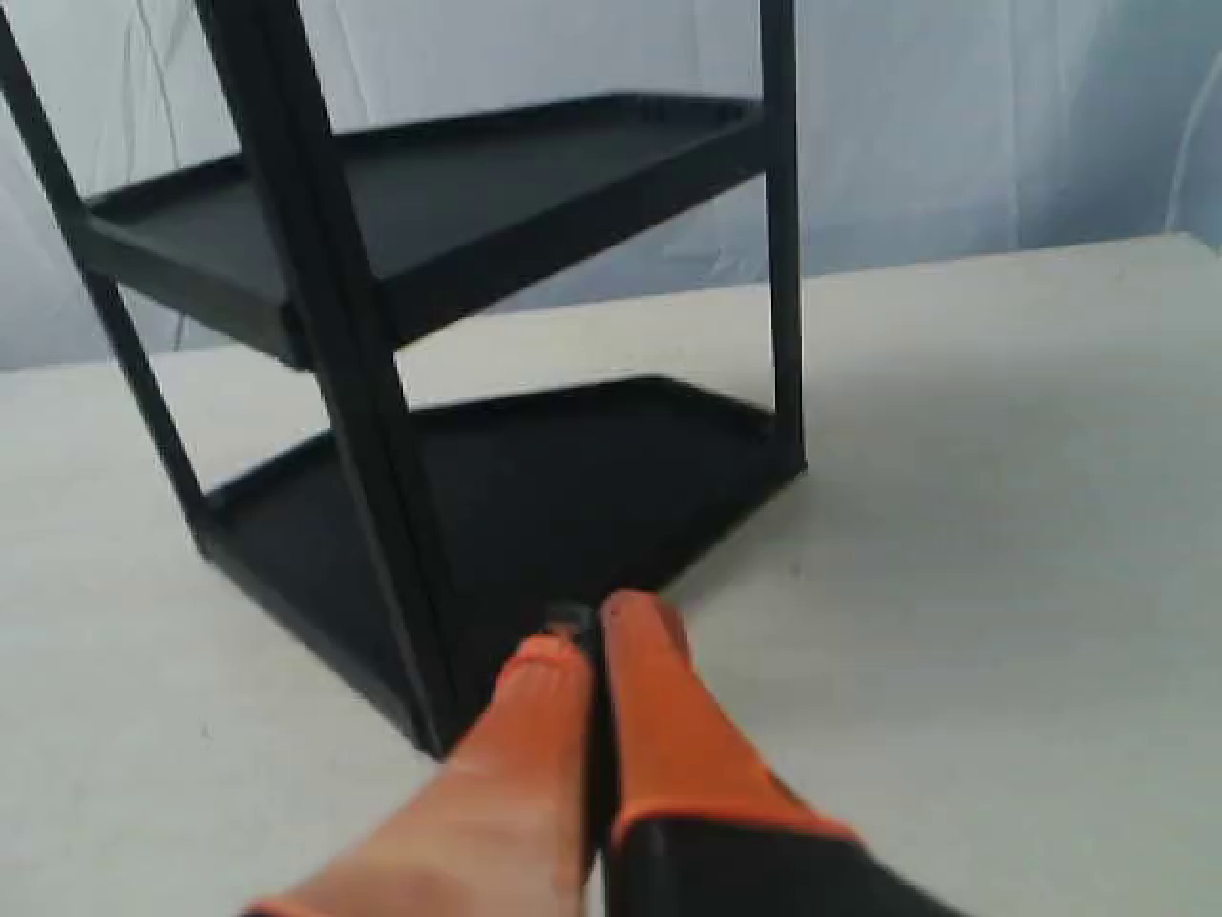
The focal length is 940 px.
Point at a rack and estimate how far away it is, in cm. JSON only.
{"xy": [478, 478], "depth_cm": 49.3}
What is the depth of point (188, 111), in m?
0.71
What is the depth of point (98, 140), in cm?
72.6
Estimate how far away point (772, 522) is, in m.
0.44
